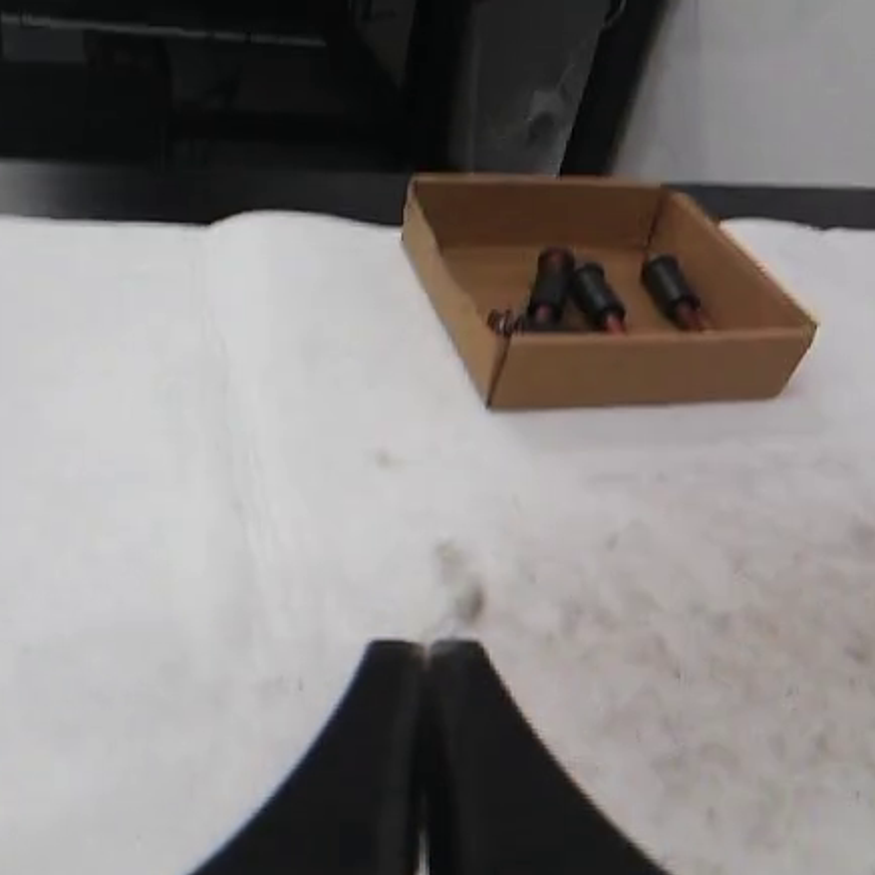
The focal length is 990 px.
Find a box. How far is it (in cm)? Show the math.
Location: (645, 368)
Edges: (426, 293), (787, 293)
Size in the image = 787 − 426 = 361 px
True size ≈ 17.3 cm
Distance from the camera = focal length × true size ÷ size in the image = 990 × 17.3 ÷ 361 = 47.4 cm
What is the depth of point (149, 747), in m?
0.278
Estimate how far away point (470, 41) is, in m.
1.895
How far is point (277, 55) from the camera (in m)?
2.586
